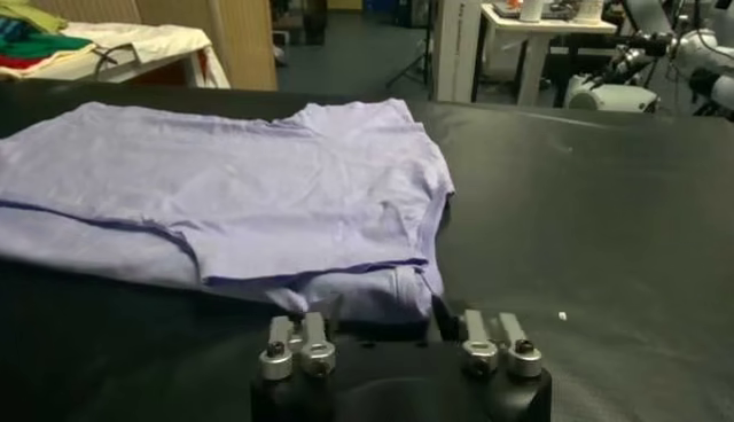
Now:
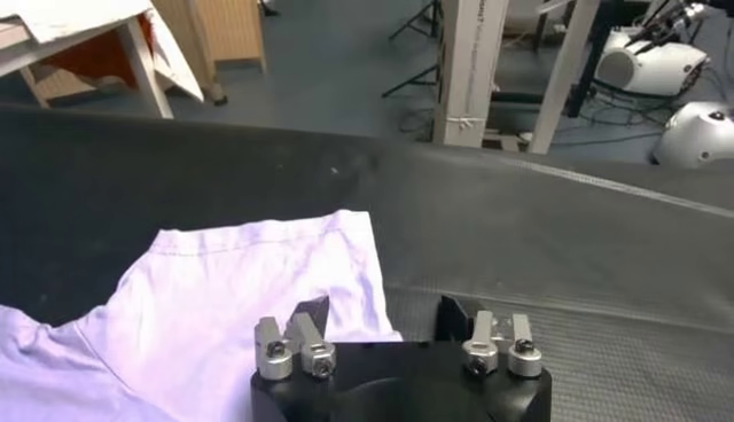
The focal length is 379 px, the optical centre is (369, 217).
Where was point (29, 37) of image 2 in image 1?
[135, 58]
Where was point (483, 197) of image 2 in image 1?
[446, 116]
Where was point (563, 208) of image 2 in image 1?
[490, 119]
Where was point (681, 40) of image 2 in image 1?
[636, 84]
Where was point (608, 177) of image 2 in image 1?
[518, 109]
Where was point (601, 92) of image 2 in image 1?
hidden
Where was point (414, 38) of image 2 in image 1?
[408, 84]
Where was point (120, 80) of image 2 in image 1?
hidden
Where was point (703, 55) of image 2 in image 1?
[654, 95]
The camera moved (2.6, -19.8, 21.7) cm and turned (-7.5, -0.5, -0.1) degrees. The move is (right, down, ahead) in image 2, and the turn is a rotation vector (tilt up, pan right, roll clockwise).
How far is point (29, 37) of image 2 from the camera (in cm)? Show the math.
In image 1: (135, 58)
Lens distortion: small
Without the rotation = (135, 58) rotated by (7.5, 0.5, 0.1) degrees = (124, -3)
Parallax in x = 124 - 29 = 95 px
Pixels from centre = 124 - 369 = -245 px
Depth = (focal length × move right - pixels from centre × move ahead) / parallax = (379 × 2.6 - (-245) × 21.7) / 95 = (985.4 - (-5316.5)) / 95 = 6301.9 / 95 = 66.3 cm
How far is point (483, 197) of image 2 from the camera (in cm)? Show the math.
In image 1: (446, 116)
Lens distortion: small
Without the rotation = (446, 116) rotated by (7.5, 0.5, 0.1) degrees = (453, 61)
Parallax in y = 61 - 197 = -136 px
Pixels from centre = 61 - 217 = -156 px
Depth = (focal length × move down - pixels from centre × move ahead) / parallax = (379 × (-19.8) - (-156) × 21.7) / (-136) = (-7504.2 - (-3385.2)) / (-136) = -4119 / (-136) = 30.3 cm
